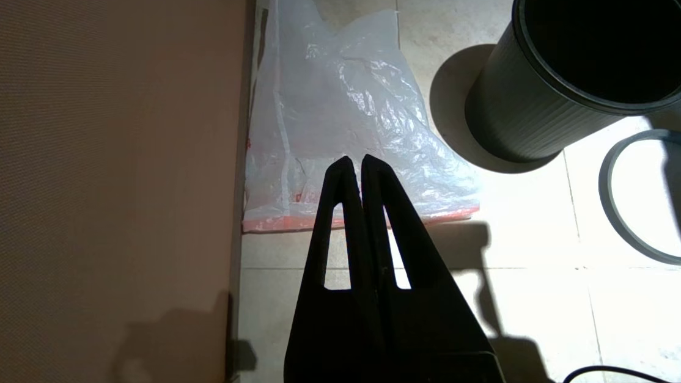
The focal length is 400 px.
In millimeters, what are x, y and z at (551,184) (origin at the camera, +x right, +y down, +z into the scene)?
(388, -13, 770)

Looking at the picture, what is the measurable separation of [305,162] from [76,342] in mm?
494

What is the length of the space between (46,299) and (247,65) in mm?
598

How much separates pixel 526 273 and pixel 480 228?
0.11 metres

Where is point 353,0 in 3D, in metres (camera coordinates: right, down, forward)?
(0.025, -0.425, 0.896)

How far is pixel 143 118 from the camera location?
13.37 inches

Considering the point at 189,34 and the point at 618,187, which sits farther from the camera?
the point at 618,187

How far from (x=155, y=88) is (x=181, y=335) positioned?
0.25 metres

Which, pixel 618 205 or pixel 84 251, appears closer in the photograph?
pixel 84 251

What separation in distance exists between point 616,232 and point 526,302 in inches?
8.59

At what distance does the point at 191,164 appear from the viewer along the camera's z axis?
17.67 inches

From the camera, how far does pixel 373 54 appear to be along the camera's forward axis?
2.434 feet

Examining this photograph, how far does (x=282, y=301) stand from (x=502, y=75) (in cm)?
49.5

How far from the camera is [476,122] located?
76.4 cm

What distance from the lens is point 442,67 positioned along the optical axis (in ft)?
2.80

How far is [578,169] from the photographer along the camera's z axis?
0.78 metres

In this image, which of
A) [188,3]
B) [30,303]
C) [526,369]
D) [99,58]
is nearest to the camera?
[30,303]

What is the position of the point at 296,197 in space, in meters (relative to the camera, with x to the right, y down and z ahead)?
(-0.077, 0.010, 0.675)

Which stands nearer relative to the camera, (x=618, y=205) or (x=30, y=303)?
(x=30, y=303)

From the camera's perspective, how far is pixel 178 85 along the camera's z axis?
412 millimetres

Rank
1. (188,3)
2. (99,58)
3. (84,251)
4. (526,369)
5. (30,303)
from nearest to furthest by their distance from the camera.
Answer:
(30,303)
(84,251)
(99,58)
(188,3)
(526,369)

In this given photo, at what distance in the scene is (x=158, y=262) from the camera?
0.36m

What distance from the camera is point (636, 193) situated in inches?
30.47
